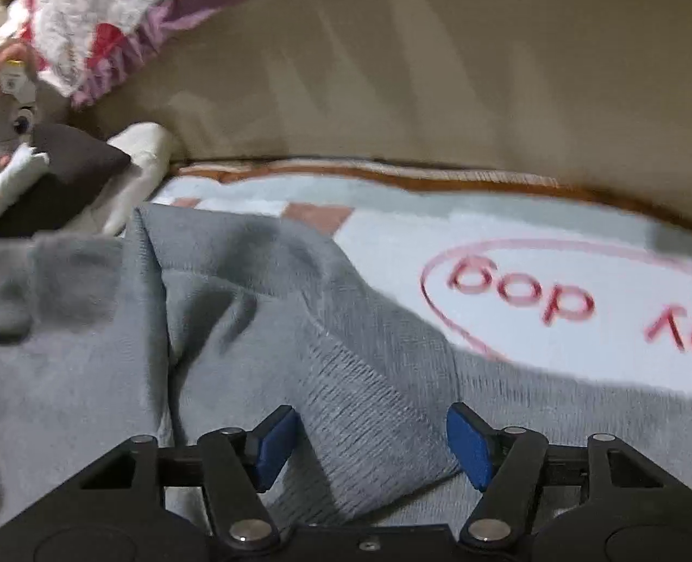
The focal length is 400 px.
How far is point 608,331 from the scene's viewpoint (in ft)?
0.521

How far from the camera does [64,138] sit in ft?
1.397

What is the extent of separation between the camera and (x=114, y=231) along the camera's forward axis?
0.445 metres

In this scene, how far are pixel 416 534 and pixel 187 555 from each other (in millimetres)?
35

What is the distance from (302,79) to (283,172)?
9.9 centimetres

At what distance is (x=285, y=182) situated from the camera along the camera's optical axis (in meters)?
0.367

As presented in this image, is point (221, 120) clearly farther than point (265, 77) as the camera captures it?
Yes

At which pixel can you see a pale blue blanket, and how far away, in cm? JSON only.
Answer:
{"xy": [591, 325], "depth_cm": 16.5}

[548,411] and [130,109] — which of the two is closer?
[548,411]

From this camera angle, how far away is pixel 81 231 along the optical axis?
0.409 metres

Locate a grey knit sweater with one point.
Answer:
[244,315]

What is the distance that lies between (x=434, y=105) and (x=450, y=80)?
0.085 feet

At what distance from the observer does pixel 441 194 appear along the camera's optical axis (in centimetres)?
27.4

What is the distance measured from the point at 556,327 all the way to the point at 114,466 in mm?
183

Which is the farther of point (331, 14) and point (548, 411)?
point (331, 14)

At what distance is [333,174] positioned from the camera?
1.129 feet

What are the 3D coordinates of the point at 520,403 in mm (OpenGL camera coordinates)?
(66, -46, -137)

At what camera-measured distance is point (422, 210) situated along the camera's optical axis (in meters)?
0.267

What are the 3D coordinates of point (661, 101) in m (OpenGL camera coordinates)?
(0.172, 0.107, -0.156)
